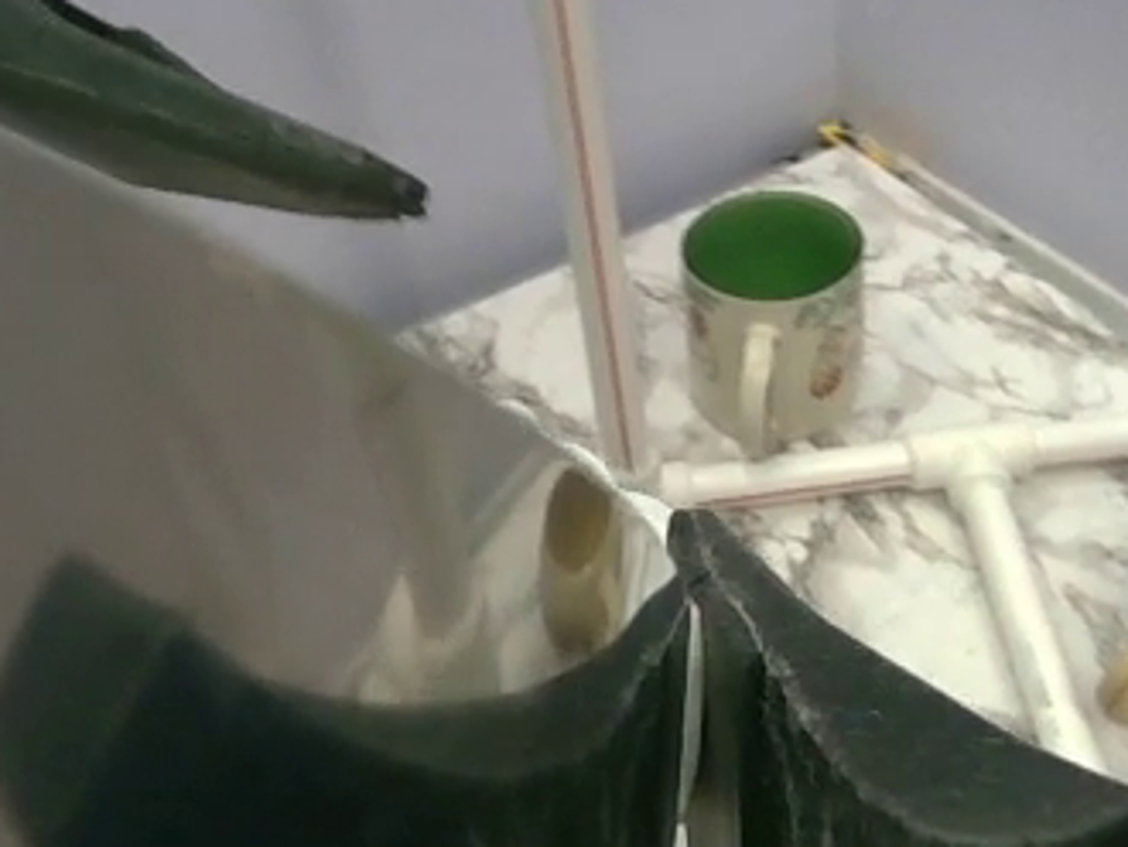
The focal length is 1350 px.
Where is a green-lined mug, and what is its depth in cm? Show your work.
Location: (770, 257)
Opposite edges: (774, 192), (774, 445)
Span in the image = 445 − 192 = 253 px
True span ≈ 14.9 cm
Distance from the camera = focal length × true span ÷ span in the image = 1350 × 14.9 ÷ 253 = 79.5 cm
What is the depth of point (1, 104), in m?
0.150
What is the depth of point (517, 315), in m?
0.914
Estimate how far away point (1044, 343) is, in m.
0.822
